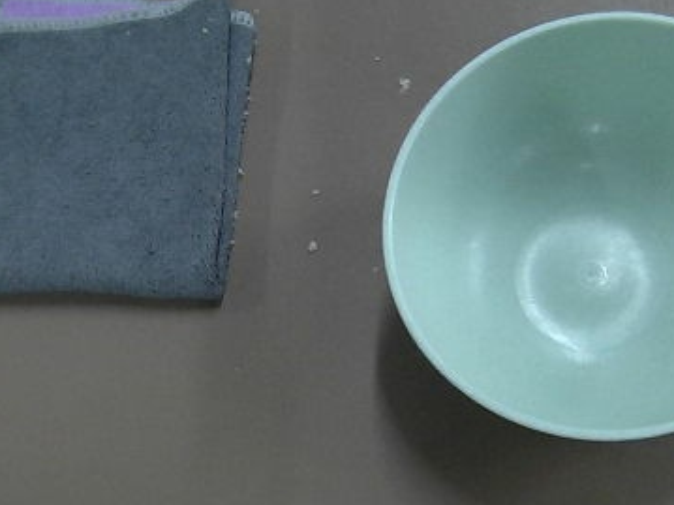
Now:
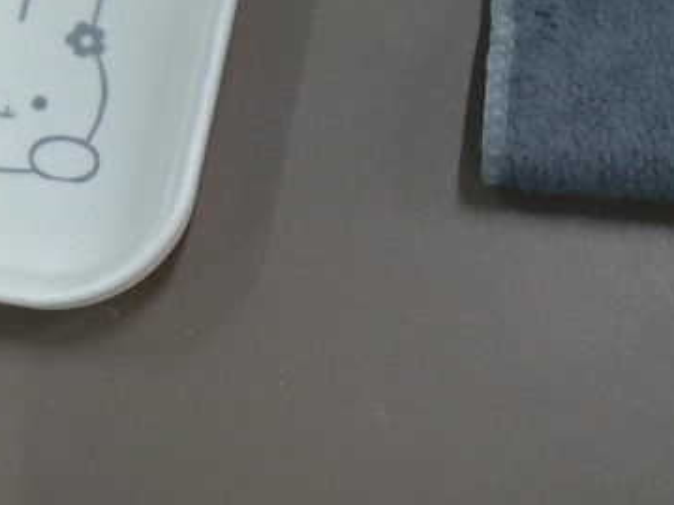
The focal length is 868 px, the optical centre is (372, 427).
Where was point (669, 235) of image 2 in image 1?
[51, 310]
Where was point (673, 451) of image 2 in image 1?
[51, 440]
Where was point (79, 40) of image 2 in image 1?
out of view
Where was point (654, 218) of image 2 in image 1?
[44, 301]
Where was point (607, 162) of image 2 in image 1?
out of view
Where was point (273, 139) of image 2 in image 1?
out of view
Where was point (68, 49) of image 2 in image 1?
out of view
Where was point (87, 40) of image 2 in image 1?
out of view
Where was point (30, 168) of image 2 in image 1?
out of view
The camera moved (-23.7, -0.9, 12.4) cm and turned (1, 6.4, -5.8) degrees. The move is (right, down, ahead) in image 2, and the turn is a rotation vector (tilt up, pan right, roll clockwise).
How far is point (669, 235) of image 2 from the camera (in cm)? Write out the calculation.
In image 1: (51, 310)
Lens distortion: small
Without the rotation = (51, 310) rotated by (-1, -6.4, 5.8) degrees = (-50, 282)
Parallax in x = -50 − 669 = -719 px
Pixels from centre = -50 − 372 = -422 px
Depth = (focal length × move right − pixels from centre × move ahead) ÷ parallax = (868 × (-23.7) − (-422) × 12.4) ÷ (-719) = (-20571.6 − (-5232.8)) ÷ (-719) = -15338.8 ÷ (-719) = 21.3 cm
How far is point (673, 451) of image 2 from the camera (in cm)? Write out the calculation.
In image 1: (51, 440)
Lens distortion: small
Without the rotation = (51, 440) rotated by (-1, -6.4, 5.8) degrees = (-65, 417)
Parallax in x = -65 − 673 = -738 px
Pixels from centre = -65 − 372 = -437 px
Depth = (focal length × move right − pixels from centre × move ahead) ÷ parallax = (868 × (-23.7) − (-437) × 12.4) ÷ (-738) = (-20571.6 − (-5418.8)) ÷ (-738) = -15152.8 ÷ (-738) = 20.5 cm
